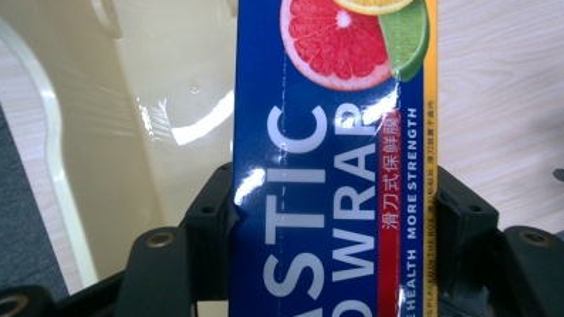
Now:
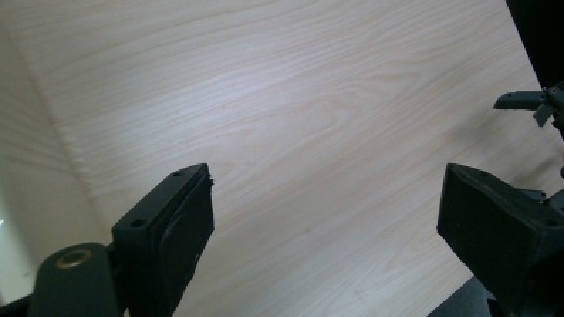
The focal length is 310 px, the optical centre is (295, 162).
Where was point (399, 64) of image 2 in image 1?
[497, 62]
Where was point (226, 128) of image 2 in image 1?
hidden
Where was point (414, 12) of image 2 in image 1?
[520, 18]
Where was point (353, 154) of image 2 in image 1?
[445, 128]
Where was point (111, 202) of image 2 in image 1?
hidden
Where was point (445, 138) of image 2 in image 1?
[525, 129]
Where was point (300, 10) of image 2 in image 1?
hidden
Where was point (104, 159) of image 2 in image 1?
hidden
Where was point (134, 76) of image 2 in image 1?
hidden
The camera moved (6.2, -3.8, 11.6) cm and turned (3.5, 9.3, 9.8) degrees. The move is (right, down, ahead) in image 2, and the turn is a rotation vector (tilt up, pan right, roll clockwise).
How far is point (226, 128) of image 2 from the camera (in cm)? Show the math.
Match in image 1: hidden, so can't triangulate
Depth ≈ 27.9 cm
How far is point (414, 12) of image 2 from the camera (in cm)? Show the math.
Match in image 1: (520, 18)
Lens distortion: small
Without the rotation = (520, 18) rotated by (-3.5, -9.3, -9.8) degrees = (424, 24)
Shift in y = 24 - 12 = 12 px
Pixels from centre = 24 - 162 = -138 px
Depth = (focal length · move down - pixels from centre · move ahead) / shift = (310 · (-3.8) - (-138) · 11.6) / 12 = (-1178 - (-1600.8)) / 12 = 422.8 / 12 = 35.2 cm
